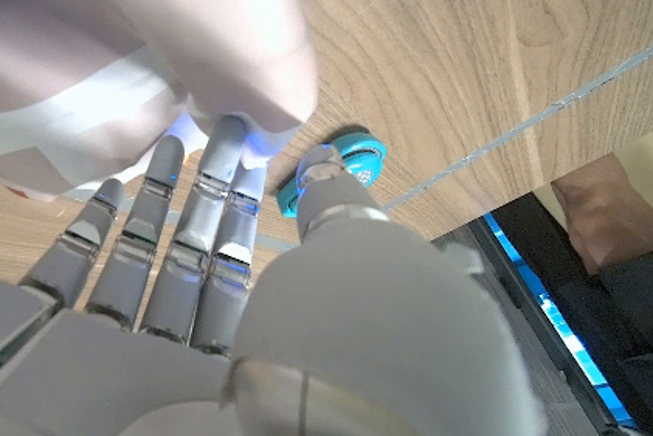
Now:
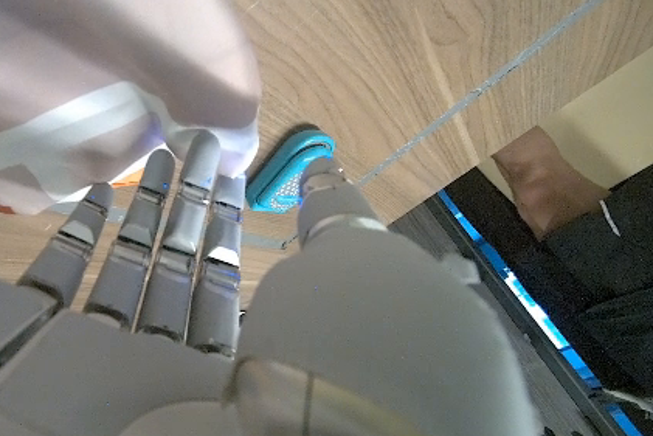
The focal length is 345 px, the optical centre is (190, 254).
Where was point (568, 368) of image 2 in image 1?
[602, 408]
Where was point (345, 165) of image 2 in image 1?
[392, 175]
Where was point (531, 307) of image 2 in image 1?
[567, 338]
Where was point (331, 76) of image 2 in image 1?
[393, 73]
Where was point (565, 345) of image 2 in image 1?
[601, 382]
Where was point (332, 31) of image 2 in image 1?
[404, 19]
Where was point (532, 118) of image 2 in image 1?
[616, 140]
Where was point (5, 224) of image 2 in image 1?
[16, 206]
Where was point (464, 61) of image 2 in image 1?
[552, 67]
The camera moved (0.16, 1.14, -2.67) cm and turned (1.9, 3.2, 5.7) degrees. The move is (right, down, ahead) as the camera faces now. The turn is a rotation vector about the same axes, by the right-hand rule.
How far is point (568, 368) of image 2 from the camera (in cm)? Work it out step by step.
Match in image 1: (602, 408)
Lens distortion: small, but non-square pixels can throw off triangulation
Estimated depth: about 128.4 cm
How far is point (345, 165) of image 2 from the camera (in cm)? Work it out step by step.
Match in image 1: (392, 175)
Lens distortion: small, but non-square pixels can throw off triangulation
Estimated depth: about 38.6 cm
